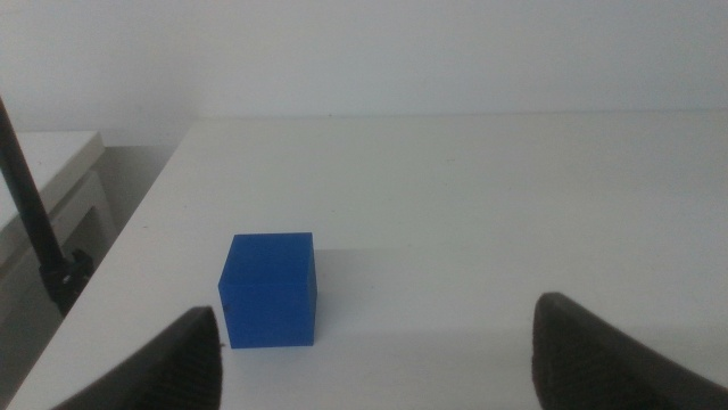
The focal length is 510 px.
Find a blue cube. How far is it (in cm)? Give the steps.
Position in the image: (270, 289)
Opposite edges: (265, 233), (270, 347)
Size in pixels = √((270 - 265)² + (347 - 233)²) = 114 px
Physical size ≈ 7.1 cm
Depth = focal length × physical size / size in pixels = 510 × 7.1 / 114 = 31.8 cm
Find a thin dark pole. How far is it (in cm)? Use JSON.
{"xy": [27, 216], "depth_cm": 44.6}
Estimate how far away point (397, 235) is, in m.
0.420
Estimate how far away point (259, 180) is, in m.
0.506
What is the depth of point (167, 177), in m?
0.517
